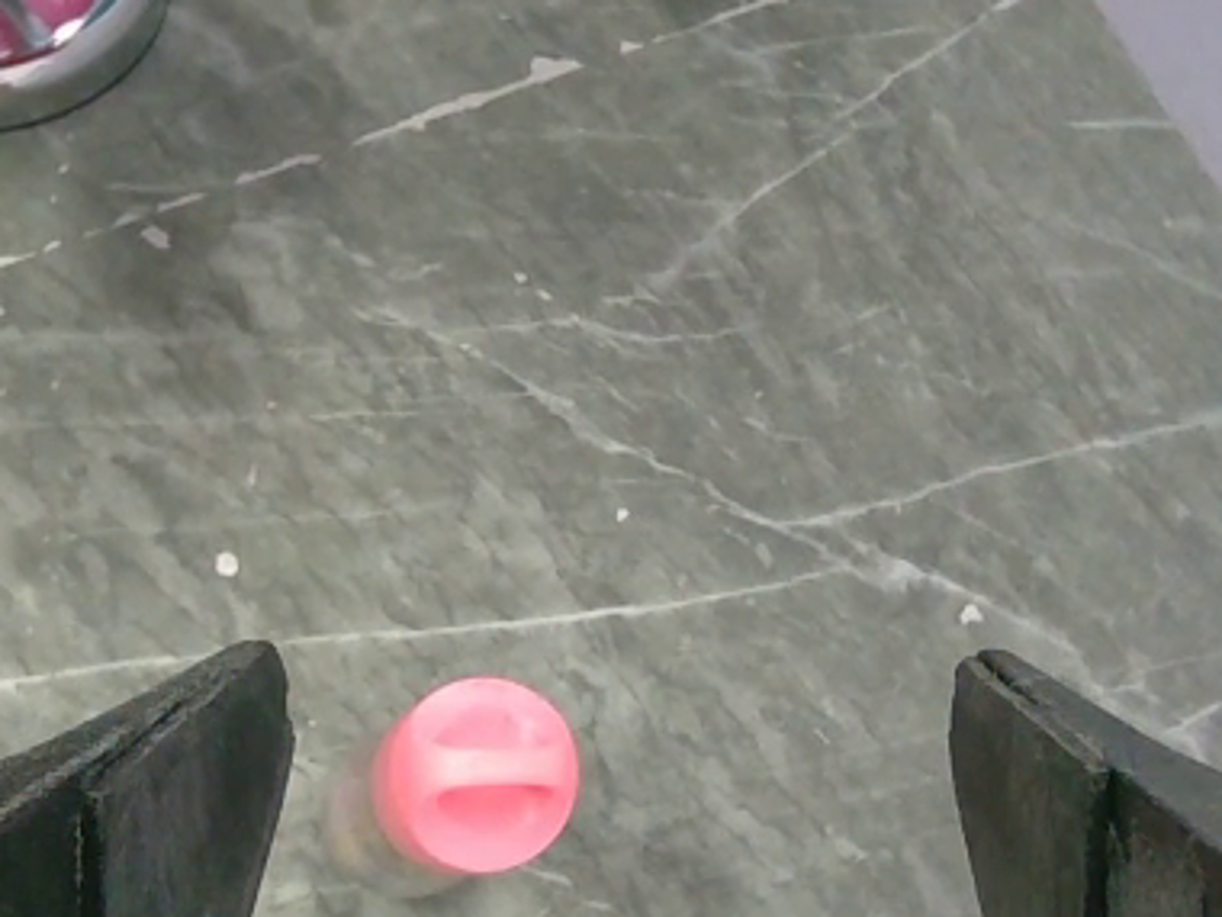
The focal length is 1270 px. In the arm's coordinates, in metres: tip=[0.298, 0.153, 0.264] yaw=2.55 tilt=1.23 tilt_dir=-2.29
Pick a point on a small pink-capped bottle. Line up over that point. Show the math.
Small pink-capped bottle: pixel (467, 793)
Going straight down, the gripper lands at: (442, 783)
Error right in the picture ~ 0.006 m
Error up in the picture ~ -0.001 m
Picture right, in the arm's axes = (cos(yaw), sin(yaw)) = (cos(2.55), sin(2.55)) = (-0.830, 0.558)
Picture up, in the arm's axes = (-sin(yaw), cos(yaw)) = (-0.558, -0.830)
Move = error right * picture right + error up * picture up = 0.006 * (-0.830, 0.558) + (-0.001) * (-0.558, -0.830) = (-0.004, 0.004) m
Goal = tip + move = (0.298, 0.153) + (-0.004, 0.004) = (0.294, 0.157) m
Length of the move = sqrt((-0.004)**2 + 0.004**2) = 0.006 m
Lined up before moving (within 0.02 m)? 0.006 < 0.02, so yes
